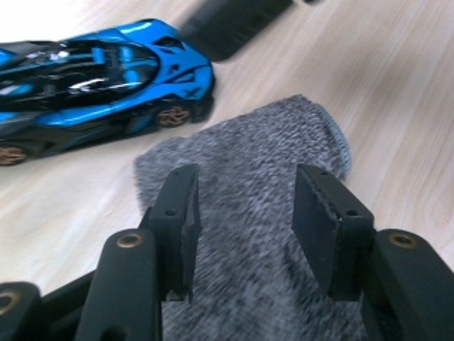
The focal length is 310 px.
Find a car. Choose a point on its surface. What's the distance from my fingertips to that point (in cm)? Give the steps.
Where the fingertips would meet: pixel (243, 191), depth ≈ 11.4 cm
Car: pixel (21, 101), depth ≈ 15.7 cm
Ahead = object depth - fingertip depth = 15.7 - 11.4 = 4.3 cm
Right of the fingertips ≈ -11.0 cm
Down from the fingertips ≈ -4.3 cm
Distance = sqrt(ahead^2 + right^2 + down^2) = sqrt(4.3^2 + (-11.0)^2 + (-4.3)^2) = 12.6 cm
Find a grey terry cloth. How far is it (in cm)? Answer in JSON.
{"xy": [260, 301], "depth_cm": 11.6}
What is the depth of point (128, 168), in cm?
17.4
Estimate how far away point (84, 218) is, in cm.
16.1
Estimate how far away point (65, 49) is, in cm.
16.9
